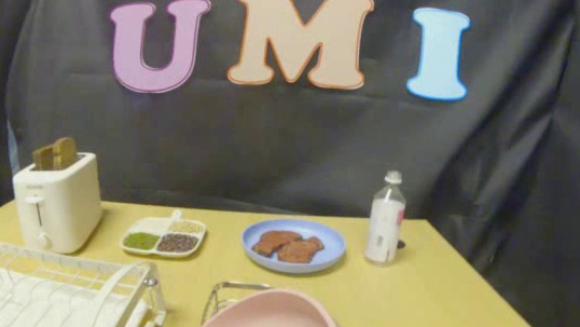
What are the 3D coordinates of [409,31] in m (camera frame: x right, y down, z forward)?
(0.292, -0.404, 0.830)

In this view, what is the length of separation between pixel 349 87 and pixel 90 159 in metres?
0.637

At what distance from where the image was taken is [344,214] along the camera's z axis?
90.7 centimetres

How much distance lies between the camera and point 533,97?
790 millimetres

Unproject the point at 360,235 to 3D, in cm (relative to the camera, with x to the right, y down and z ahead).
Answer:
(15.1, 17.8, 73.7)

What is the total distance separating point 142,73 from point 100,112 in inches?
6.75

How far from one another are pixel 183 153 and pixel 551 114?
103.4 cm

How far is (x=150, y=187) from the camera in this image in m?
0.934

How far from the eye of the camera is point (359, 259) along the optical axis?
64.0 cm

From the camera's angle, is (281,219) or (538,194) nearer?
(281,219)

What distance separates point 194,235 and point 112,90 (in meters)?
0.539

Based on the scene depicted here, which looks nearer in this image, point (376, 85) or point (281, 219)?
point (281, 219)

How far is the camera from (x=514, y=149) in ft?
2.733

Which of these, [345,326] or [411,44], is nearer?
[345,326]

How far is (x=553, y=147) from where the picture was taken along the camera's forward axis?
792 millimetres

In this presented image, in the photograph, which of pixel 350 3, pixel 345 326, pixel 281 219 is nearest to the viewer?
pixel 345 326

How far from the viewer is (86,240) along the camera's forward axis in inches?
24.53

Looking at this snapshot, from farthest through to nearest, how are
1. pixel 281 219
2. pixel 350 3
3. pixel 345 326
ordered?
pixel 350 3
pixel 281 219
pixel 345 326

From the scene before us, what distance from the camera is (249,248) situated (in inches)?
24.26

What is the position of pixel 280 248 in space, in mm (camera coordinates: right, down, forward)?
(-20, 183, 652)

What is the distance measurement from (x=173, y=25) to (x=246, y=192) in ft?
1.829

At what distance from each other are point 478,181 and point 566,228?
29.6cm

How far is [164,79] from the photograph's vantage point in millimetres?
870
